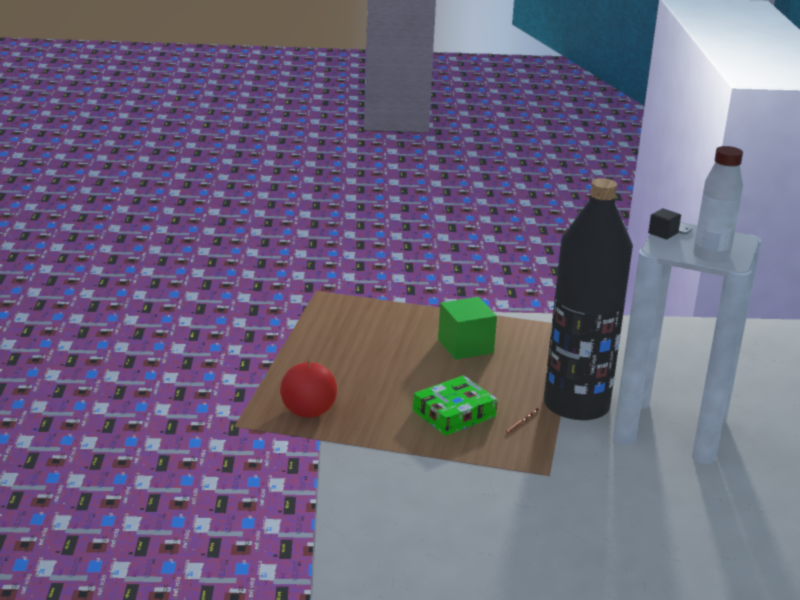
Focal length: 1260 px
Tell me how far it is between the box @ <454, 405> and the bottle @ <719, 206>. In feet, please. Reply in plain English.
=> The distance from the box @ <454, 405> to the bottle @ <719, 206> is 1.4 feet.
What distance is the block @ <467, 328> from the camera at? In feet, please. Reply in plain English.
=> From the look of it, the block @ <467, 328> is 5.7 feet from the camera.
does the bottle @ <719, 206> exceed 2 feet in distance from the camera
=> Yep
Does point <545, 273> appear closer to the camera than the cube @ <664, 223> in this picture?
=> Nope
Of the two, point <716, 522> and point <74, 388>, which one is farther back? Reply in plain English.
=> From the camera's viewpoint, the farther of point <716, 522> and point <74, 388> is point <74, 388>.
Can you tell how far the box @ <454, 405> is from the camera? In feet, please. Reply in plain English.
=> The box @ <454, 405> lies at roughly 5.2 feet from the camera.
